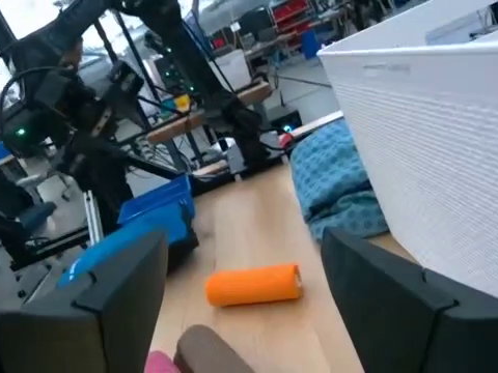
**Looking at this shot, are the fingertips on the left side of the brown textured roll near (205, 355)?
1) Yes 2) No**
2)

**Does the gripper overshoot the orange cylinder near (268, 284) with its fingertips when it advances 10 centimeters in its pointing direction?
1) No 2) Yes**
1)

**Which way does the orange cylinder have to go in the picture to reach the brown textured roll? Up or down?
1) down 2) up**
1)

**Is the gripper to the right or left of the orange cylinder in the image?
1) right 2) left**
2)

